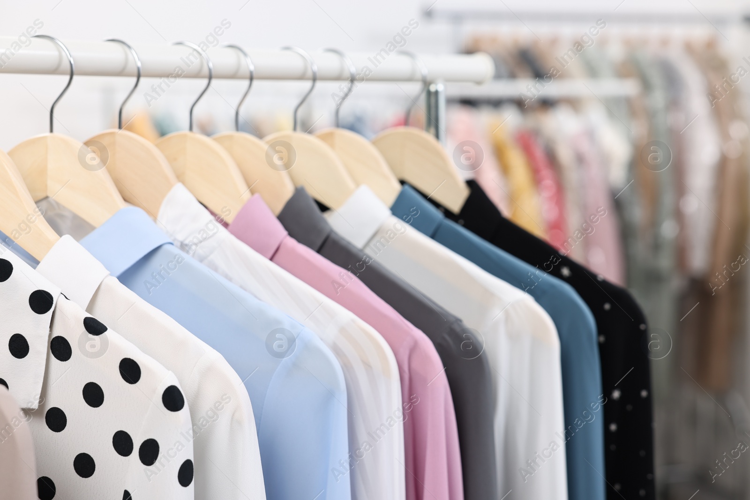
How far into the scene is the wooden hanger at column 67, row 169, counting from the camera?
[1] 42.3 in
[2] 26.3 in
1
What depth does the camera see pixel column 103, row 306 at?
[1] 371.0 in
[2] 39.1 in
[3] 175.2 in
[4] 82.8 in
2
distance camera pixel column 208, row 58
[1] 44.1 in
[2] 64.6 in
1
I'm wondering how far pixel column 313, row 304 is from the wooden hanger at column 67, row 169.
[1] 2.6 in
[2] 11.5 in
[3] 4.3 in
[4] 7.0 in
2
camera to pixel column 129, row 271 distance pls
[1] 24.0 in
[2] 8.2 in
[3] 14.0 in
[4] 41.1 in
4
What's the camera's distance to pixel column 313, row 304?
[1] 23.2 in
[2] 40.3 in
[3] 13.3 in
2
